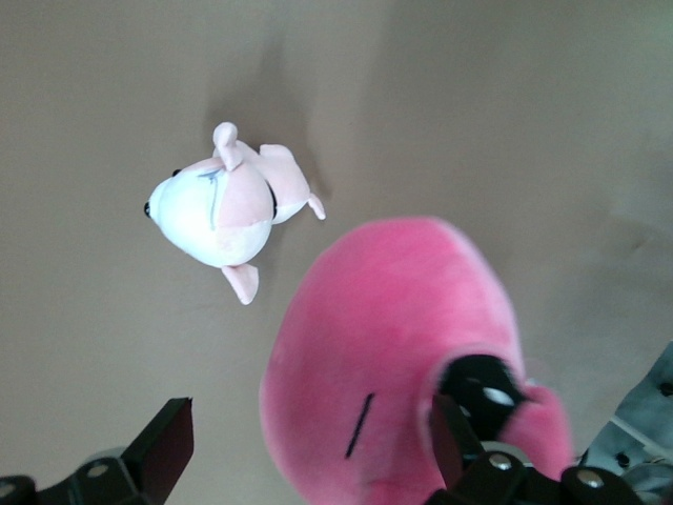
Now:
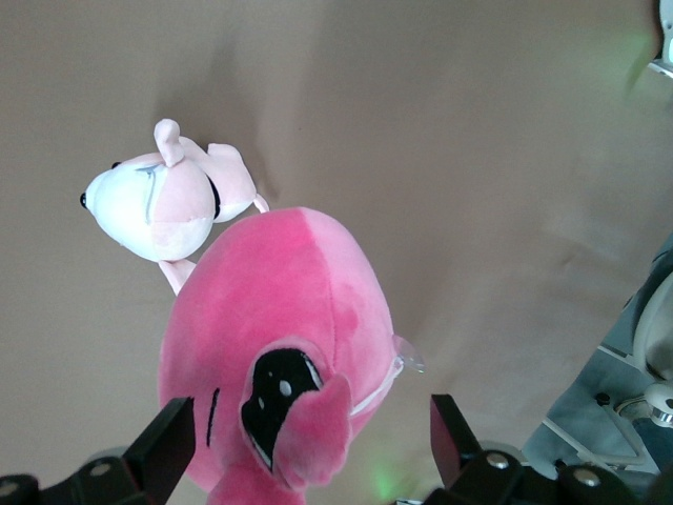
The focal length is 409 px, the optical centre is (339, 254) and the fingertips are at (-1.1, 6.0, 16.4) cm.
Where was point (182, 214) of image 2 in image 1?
[245, 218]
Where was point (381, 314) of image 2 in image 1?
[514, 320]
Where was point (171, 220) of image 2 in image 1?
[235, 225]
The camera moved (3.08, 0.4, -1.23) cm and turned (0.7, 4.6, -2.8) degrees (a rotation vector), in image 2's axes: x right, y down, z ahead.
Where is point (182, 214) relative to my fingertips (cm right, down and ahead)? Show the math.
Match in image 1: (245, 218)
Lens distortion: small
Without the rotation = (245, 218) rotated by (-0.7, -4.6, 2.8) degrees = (212, 217)
Disparity in x = 212 - 182 = 30 px
Pixels from centre = 212 - 339 = -127 px
Depth = (focal length * move right - pixels from centre * move ahead) / disparity = (409 * 3.08 - (-127) * (-1.23)) / 30 = (1259.72 - 156.21) / 30 = 1103.51 / 30 = 36.8 cm
Right of the camera = (x - centre x) * depth / focal length = (182 - 339) * 36.8 / 409 = -14.1 cm
Down from the camera = (y - centre y) * depth / focal length = (214 - 254) * 36.8 / 409 = -3.6 cm
Offset = (right, down, depth) - fingertips = (-14.1, -3.6, 36.8) - (-1.1, 6.0, 16.4) = (-13.0, -9.6, 20.4) cm
Would the fingertips close on that exact spot? no
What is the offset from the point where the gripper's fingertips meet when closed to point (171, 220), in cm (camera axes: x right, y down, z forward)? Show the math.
Match in image 1: (235, 225)
Lens distortion: small
Without the rotation = (235, 225) rotated by (-0.7, -4.6, 2.8) degrees = (201, 223)
Disparity in x = 201 - 171 = 30 px
Pixels from centre = 201 - 339 = -138 px
Depth = (focal length * move right - pixels from centre * move ahead) / disparity = (409 * 3.08 - (-138) * (-1.23)) / 30 = (1259.72 - 169.74) / 30 = 1089.98 / 30 = 36.3 cm
Right of the camera = (x - centre x) * depth / focal length = (171 - 339) * 36.3 / 409 = -14.9 cm
Down from the camera = (y - centre y) * depth / focal length = (220 - 254) * 36.3 / 409 = -3.0 cm
Offset = (right, down, depth) - fingertips = (-14.9, -3.0, 36.3) - (-1.1, 6.0, 16.4) = (-13.8, -9.0, 19.9) cm
Would the fingertips close on that exact spot? no
